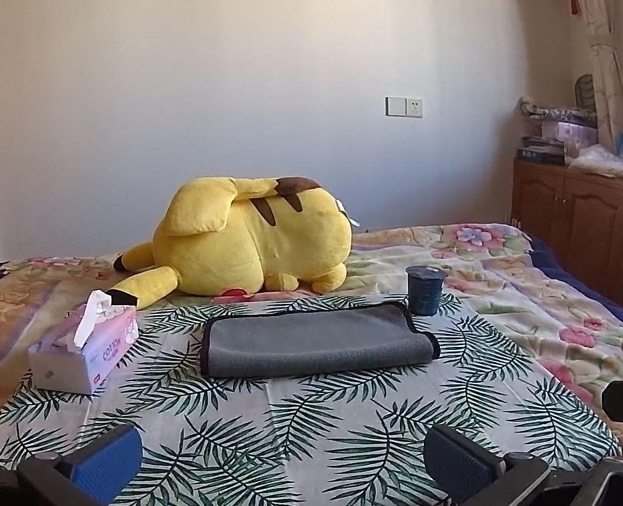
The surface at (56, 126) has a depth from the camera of 1.598m.
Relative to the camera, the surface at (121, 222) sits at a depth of 1.766m.
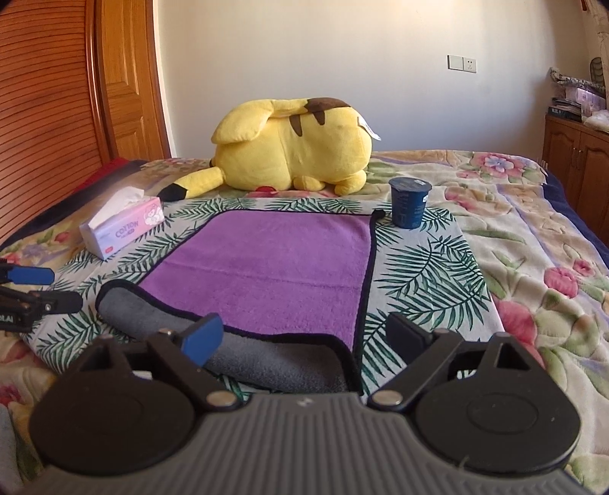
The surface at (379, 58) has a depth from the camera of 1.240m.
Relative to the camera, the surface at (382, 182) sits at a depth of 0.659m.
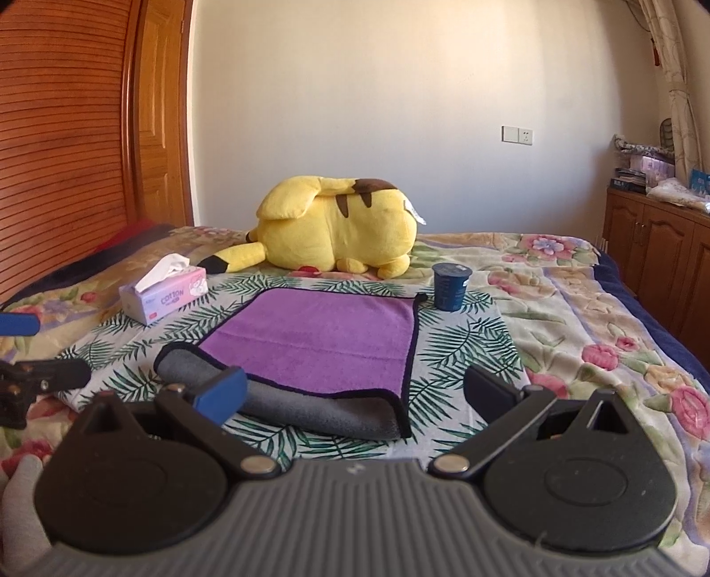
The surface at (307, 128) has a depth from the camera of 1.630m.
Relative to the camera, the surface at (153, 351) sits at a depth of 0.387m.
